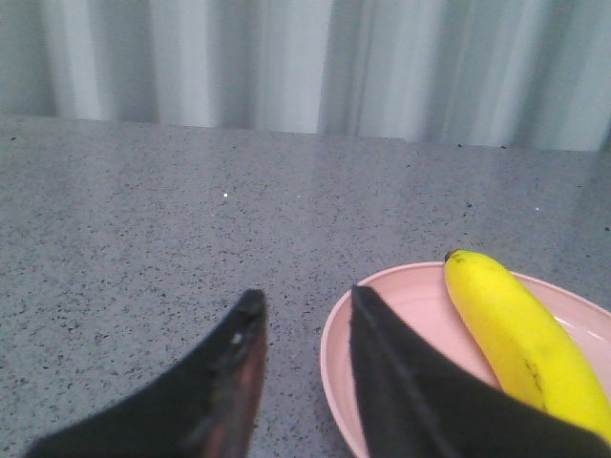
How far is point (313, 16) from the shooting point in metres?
0.601

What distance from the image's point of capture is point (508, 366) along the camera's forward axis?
248 mm

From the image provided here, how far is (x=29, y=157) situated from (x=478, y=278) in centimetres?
45.6

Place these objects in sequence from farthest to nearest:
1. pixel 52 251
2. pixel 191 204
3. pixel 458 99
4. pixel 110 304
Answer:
1. pixel 458 99
2. pixel 191 204
3. pixel 52 251
4. pixel 110 304

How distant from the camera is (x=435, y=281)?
0.329 metres

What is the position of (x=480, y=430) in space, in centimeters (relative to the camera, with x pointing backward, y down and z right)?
(-6.1, 2.8, 2.3)

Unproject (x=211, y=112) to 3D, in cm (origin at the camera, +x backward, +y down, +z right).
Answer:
(-65.3, -13.6, -13.1)

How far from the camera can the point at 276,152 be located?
0.582 metres

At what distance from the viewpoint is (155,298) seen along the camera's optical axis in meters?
0.317

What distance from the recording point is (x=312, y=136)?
64.8 cm

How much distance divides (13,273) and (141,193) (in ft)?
0.473

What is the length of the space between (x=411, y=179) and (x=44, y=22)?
499mm

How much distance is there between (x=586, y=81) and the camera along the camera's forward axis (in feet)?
2.118

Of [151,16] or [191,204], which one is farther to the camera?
[151,16]

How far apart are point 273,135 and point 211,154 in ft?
0.375

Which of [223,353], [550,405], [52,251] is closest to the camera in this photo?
[223,353]

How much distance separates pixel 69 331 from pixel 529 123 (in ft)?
2.067

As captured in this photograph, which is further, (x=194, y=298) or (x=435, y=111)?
(x=435, y=111)

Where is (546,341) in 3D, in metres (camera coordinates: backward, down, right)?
(-0.242, 0.067, 0.122)

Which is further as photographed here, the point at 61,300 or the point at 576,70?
the point at 576,70

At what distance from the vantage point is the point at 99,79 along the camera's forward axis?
63.1 cm

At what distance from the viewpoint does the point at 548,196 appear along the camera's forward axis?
53.9 cm

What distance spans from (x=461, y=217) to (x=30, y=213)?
394mm
